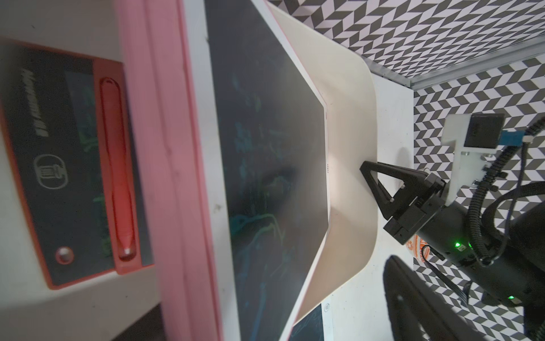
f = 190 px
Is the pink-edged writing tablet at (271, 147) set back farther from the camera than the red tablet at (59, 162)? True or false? false
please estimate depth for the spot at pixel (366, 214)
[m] Roughly 0.276 meters from the viewpoint.
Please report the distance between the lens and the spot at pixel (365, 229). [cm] It's roughly 27.0 centimeters from the lens.
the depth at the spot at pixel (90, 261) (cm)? 14.0 centimeters.
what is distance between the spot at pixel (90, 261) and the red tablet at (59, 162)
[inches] That's roughly 2.8 inches.
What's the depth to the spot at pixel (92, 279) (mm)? The depth is 147 millimeters.
